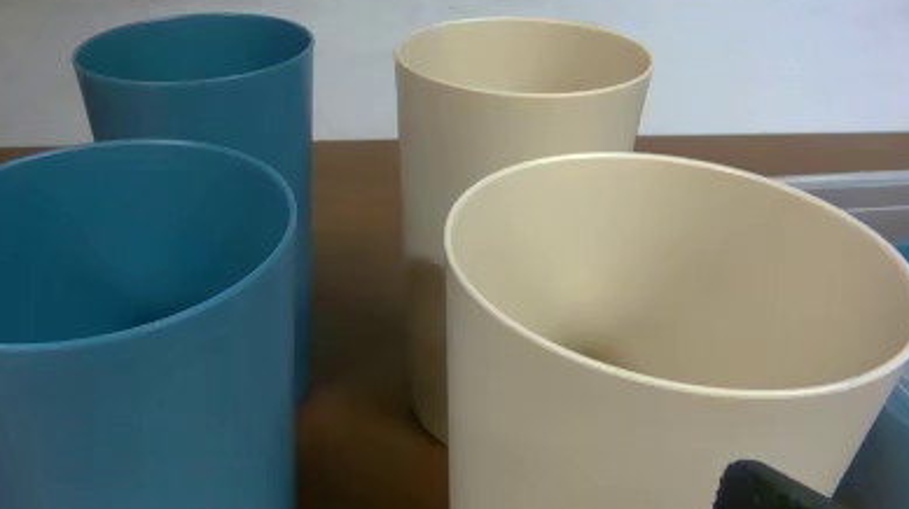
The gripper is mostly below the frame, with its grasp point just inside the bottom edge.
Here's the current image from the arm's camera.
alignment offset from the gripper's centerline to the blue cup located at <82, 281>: left by 7 centimetres / down by 3 centimetres
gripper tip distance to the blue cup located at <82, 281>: 14 centimetres
